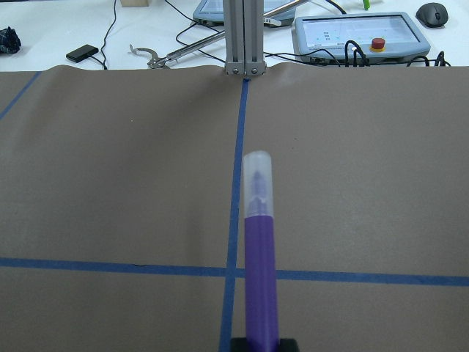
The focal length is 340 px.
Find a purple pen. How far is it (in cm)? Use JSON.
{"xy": [259, 249], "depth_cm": 16.5}
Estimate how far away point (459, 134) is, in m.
0.461
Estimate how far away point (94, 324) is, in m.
0.313
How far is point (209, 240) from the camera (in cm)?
36.8
